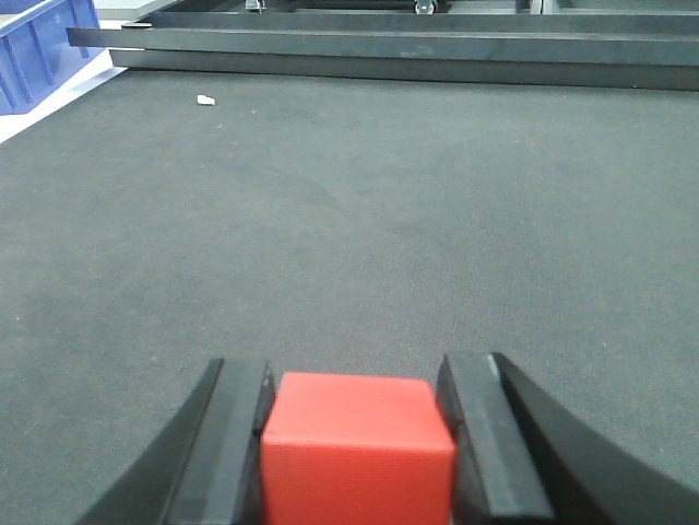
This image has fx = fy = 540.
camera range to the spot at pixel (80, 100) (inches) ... 40.2
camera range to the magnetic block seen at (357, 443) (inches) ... 3.6
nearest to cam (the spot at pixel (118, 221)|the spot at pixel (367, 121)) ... spot at pixel (118, 221)
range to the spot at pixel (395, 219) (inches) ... 25.2
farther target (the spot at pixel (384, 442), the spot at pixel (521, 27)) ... spot at pixel (521, 27)
